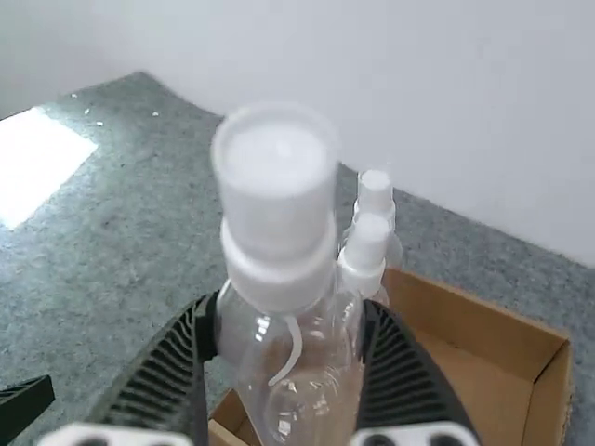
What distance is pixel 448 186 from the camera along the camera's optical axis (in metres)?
0.455

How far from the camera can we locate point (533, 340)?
11.17 inches

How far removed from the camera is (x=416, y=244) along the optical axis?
41.1cm

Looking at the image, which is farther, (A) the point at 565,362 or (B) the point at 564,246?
(B) the point at 564,246

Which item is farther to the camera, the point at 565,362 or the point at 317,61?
the point at 317,61

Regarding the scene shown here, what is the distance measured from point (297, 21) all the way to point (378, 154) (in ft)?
0.550

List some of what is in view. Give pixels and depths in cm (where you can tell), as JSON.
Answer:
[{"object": "cardboard box", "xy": [483, 325], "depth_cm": 29.8}, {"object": "clear bottle", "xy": [284, 372]}]

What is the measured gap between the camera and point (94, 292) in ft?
1.148

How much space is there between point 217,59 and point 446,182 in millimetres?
332

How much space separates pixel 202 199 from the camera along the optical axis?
0.454 meters

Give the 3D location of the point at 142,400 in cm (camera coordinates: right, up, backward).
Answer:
(-3.3, -3.5, -8.5)

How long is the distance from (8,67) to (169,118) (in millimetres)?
678

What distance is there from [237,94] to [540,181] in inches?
14.98

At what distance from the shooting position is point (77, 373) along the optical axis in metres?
0.295

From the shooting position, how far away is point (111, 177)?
0.476 metres

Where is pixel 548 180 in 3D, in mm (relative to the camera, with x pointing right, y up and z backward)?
(223, 40, -389)

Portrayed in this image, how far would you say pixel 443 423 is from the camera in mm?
78

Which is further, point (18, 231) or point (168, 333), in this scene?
point (18, 231)
